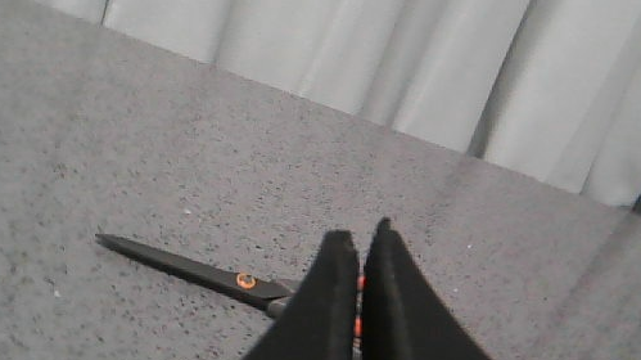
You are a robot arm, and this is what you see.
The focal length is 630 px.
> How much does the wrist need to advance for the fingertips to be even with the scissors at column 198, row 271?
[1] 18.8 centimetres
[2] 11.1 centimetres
1
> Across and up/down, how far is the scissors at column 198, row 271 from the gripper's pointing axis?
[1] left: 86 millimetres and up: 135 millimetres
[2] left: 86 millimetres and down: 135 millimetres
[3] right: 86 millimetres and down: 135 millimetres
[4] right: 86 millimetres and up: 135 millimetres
2
